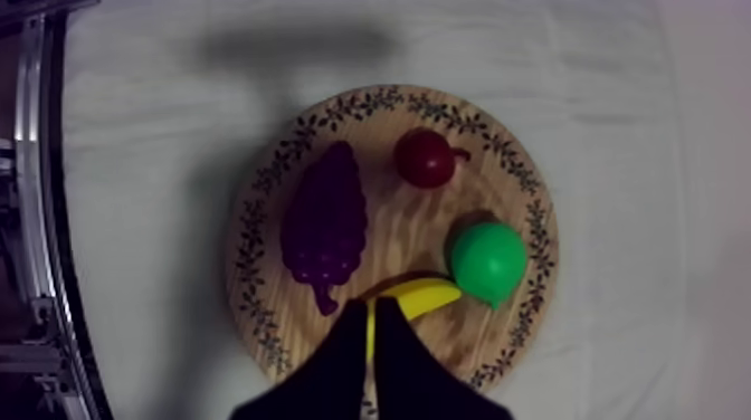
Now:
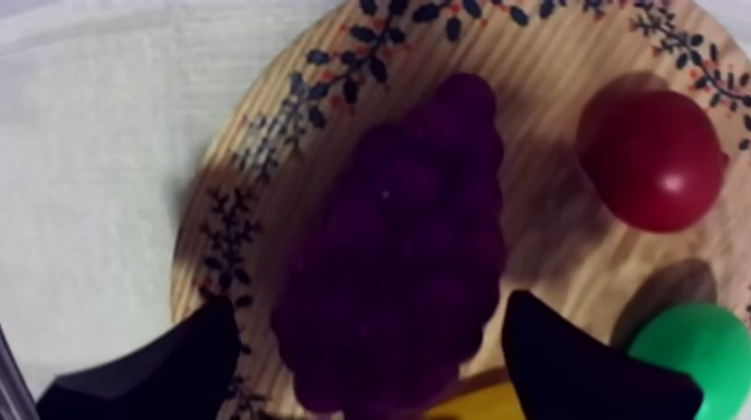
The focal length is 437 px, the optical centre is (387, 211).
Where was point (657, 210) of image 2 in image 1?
[426, 175]
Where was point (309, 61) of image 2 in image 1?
[281, 145]
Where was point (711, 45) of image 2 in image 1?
[452, 106]
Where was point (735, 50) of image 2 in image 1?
[468, 105]
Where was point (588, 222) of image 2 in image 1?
[410, 198]
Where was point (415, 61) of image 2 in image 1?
[321, 141]
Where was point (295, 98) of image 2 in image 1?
[277, 160]
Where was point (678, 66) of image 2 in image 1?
[436, 120]
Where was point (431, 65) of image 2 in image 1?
[328, 141]
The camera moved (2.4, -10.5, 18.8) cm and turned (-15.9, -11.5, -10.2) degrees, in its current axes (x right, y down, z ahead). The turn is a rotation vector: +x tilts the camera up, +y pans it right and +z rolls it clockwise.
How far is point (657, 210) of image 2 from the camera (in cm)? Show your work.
Match in image 1: (426, 175)
Lens distortion: too large to triangulate
Depth by eye ≈ 11.3 cm
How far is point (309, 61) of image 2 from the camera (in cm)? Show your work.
Match in image 1: (281, 145)
Lens distortion: too large to triangulate
Depth by eye ≈ 12.6 cm
